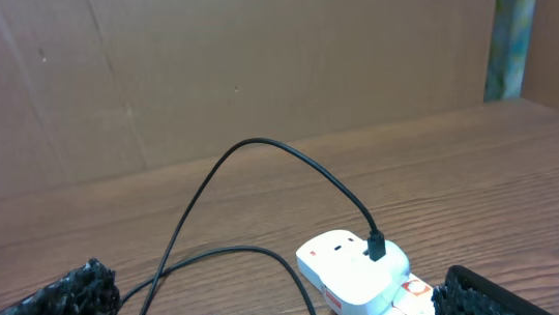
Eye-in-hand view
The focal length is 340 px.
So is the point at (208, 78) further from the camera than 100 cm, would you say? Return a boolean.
false
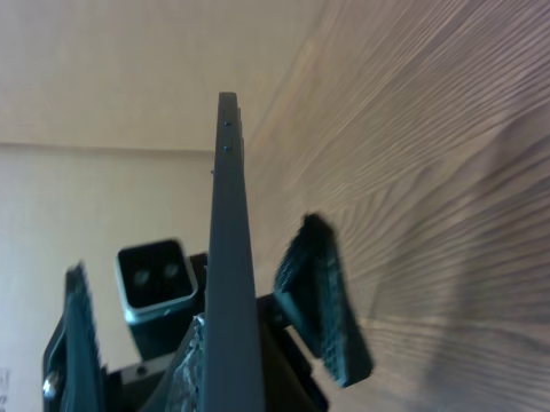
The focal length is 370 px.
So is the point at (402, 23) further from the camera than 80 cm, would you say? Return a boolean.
false
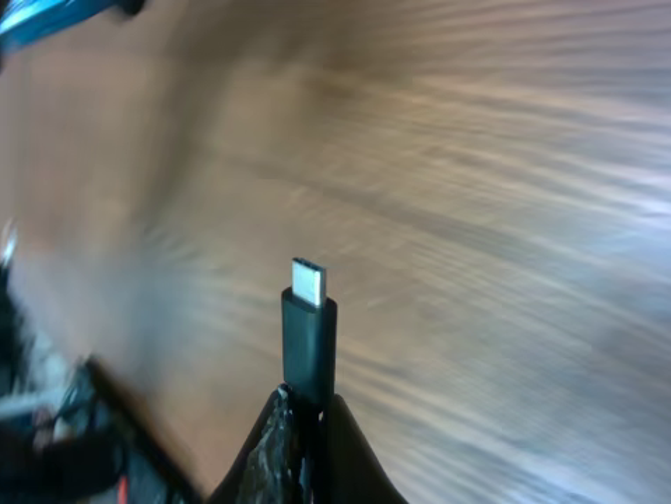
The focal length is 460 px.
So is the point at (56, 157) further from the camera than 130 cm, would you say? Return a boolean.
false
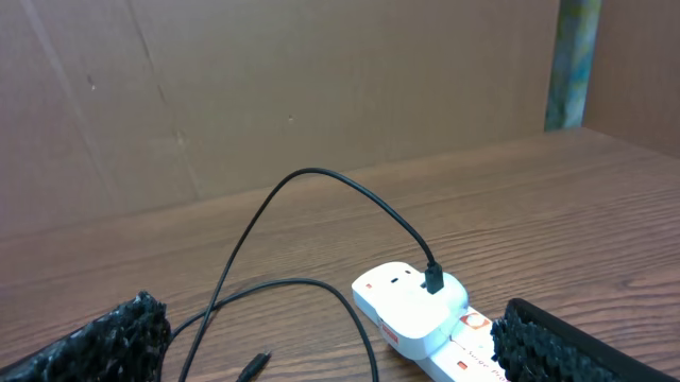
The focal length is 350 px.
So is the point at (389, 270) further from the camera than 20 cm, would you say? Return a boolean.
true
